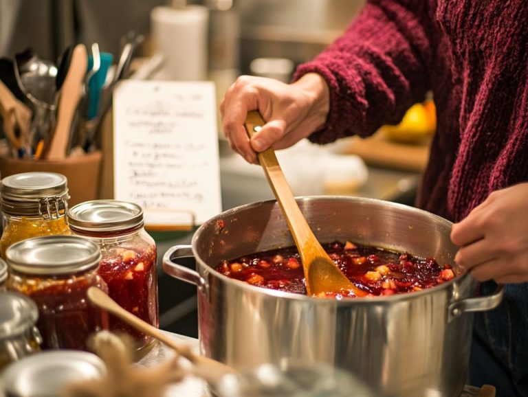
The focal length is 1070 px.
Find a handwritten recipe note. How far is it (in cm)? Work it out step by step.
Location: (167, 150)
Edges: (156, 82), (179, 226)
Apparent size = sqrt((179 - 156)**2 + (226 - 82)**2) = 146 px
Real size ~ 18.5 cm
Distance = focal length * real size / apparent size = 1070 * 18.5 / 146 = 135.6 cm
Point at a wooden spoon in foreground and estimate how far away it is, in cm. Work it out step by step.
Location: (299, 226)
Edges: (248, 112), (333, 292)
Apparent size = sqrt((333 - 248)**2 + (292 - 112)**2) = 199 px
Real size ~ 20.4 cm
Distance = focal length * real size / apparent size = 1070 * 20.4 / 199 = 109.7 cm
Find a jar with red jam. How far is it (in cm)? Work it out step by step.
Location: (123, 259)
Edges: (100, 200), (152, 341)
Apparent size = sqrt((152 - 100)**2 + (341 - 200)**2) = 150 px
Real size ~ 14.8 cm
Distance = focal length * real size / apparent size = 1070 * 14.8 / 150 = 105.6 cm
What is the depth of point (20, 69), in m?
1.308
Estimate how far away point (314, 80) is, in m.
1.306
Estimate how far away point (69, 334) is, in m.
0.944
